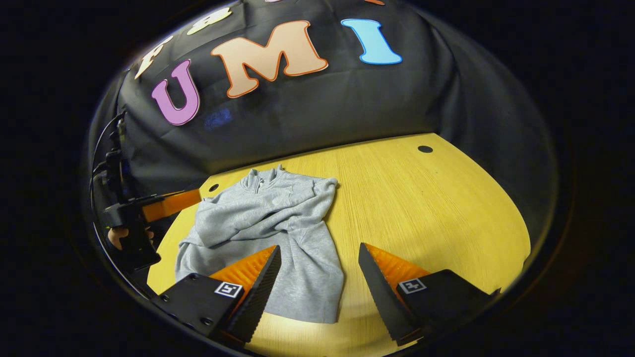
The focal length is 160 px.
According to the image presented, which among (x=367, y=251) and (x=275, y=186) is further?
(x=275, y=186)

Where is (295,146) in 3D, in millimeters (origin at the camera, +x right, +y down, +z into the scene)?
(-85, -160, 601)

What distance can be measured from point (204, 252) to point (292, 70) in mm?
675

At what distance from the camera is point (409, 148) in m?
0.482

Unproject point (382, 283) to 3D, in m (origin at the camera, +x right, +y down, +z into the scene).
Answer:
(0.042, 0.074, 0.077)

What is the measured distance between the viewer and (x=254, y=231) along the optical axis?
309 millimetres

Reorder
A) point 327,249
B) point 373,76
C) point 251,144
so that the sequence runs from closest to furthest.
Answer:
point 327,249
point 373,76
point 251,144

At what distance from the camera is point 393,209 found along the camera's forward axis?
0.304m

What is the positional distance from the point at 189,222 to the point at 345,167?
0.591 metres

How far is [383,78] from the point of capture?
419 millimetres

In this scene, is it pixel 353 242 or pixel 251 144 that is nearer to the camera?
pixel 353 242

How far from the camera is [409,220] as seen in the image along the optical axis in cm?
26.9

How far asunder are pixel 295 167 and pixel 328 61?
17.89 inches

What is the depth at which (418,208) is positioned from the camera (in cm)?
28.5

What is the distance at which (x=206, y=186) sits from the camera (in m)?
0.634

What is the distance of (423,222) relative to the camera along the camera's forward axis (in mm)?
252

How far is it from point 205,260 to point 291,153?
530 mm

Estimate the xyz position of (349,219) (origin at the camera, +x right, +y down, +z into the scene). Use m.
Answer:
(0.066, 0.086, 0.315)

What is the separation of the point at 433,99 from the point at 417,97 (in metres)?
0.086

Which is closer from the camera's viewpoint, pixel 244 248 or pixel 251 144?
pixel 244 248

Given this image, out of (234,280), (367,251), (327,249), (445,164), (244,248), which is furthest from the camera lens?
(445,164)

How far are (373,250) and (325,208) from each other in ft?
0.684

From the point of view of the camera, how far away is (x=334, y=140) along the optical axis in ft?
1.925
